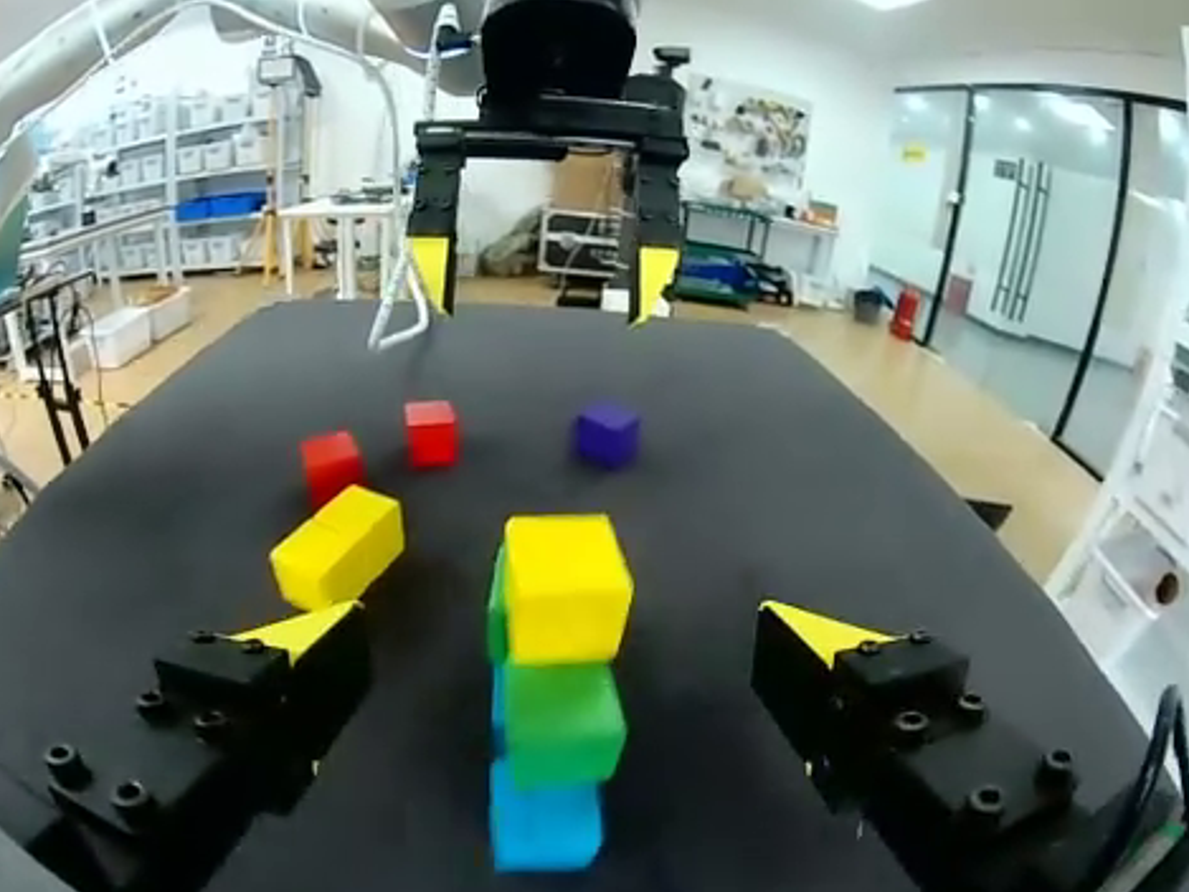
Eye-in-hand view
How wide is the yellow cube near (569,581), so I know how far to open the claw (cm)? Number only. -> 3.1
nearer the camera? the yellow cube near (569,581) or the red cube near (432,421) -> yellow cube
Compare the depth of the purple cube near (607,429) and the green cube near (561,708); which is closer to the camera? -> green cube
